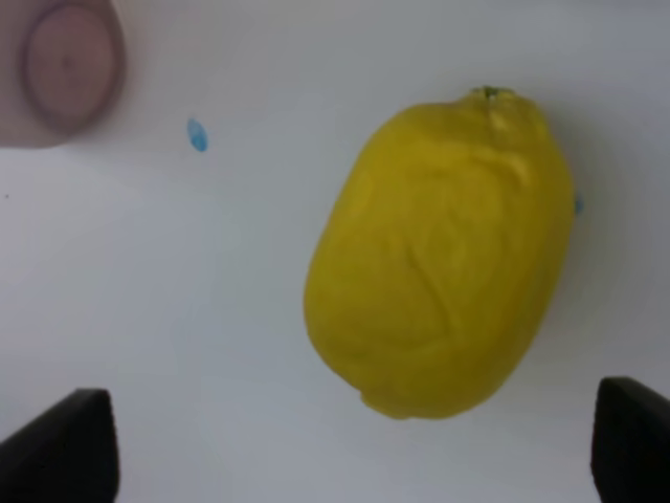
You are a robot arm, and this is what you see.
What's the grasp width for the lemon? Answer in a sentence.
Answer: A grasp on the lemon requires a jaw opening of about 5.9 cm.
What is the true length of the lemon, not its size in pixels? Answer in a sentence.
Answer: The length of the lemon is about 8.7 cm.
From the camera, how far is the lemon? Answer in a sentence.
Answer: Relative to the camera, the lemon sits at a depth of 14.6 cm.
